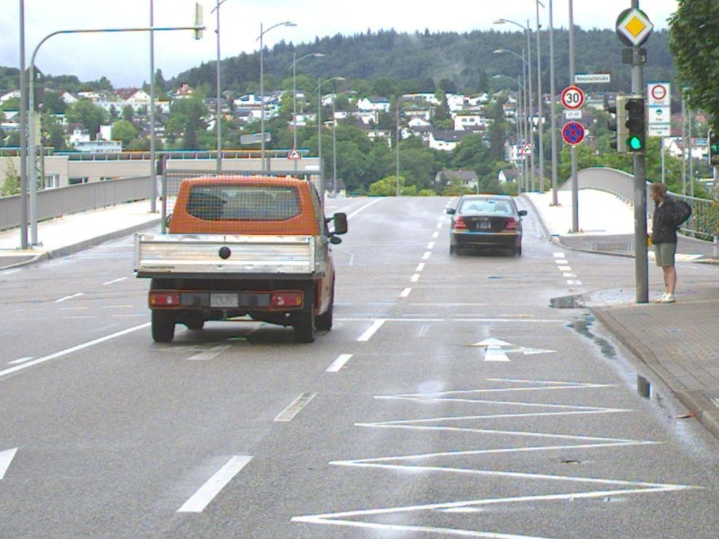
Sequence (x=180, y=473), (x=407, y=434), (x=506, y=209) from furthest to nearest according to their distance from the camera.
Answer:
(x=506, y=209)
(x=407, y=434)
(x=180, y=473)

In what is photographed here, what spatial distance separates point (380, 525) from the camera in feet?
42.5

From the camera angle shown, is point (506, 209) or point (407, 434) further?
point (506, 209)

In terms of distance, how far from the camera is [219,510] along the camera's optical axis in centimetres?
1368

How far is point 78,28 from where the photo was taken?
6756 cm

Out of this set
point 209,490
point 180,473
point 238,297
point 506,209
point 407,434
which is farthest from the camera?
point 506,209

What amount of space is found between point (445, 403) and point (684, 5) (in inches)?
814

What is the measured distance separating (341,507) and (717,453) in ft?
12.7

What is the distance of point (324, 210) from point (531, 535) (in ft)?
64.6

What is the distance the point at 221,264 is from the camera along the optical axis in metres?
30.0

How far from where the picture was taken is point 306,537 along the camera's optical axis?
1263 centimetres

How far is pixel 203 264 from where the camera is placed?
29972 mm

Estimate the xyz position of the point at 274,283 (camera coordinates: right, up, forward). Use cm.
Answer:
(-101, -17, 3226)

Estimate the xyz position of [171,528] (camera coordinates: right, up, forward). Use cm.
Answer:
(-89, -122, 1286)

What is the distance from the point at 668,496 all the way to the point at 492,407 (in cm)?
615

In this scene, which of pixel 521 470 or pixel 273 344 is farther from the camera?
pixel 273 344

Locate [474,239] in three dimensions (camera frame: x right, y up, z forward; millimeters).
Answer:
(2659, 694, 62159)

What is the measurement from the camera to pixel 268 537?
12600 millimetres

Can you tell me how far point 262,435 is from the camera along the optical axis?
1810cm

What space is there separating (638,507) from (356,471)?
240cm

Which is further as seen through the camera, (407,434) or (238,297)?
(238,297)

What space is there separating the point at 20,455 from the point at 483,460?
2878 mm

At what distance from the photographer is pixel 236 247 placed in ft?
98.3
